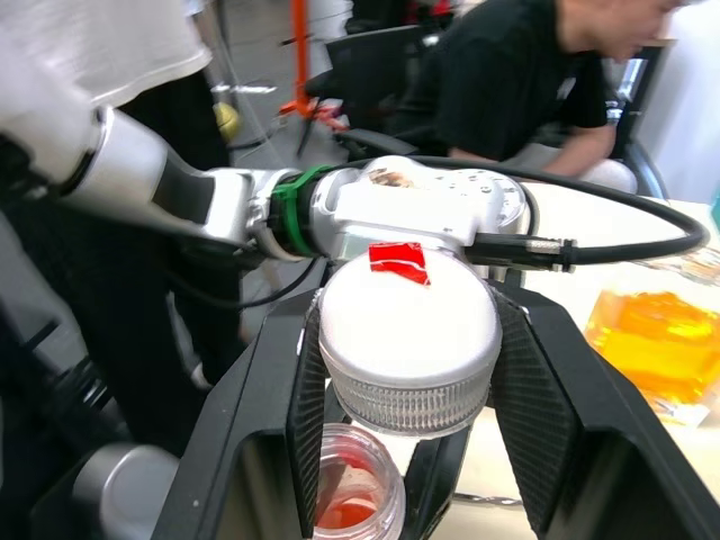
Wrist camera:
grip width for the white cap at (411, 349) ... 1.2 inches.
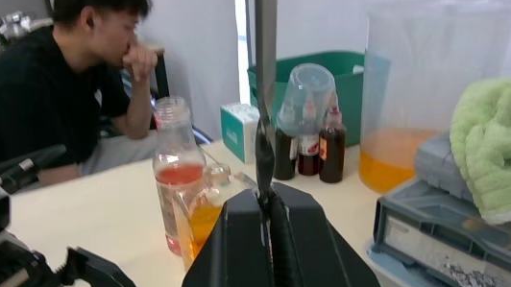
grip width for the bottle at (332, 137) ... 1.6 inches.
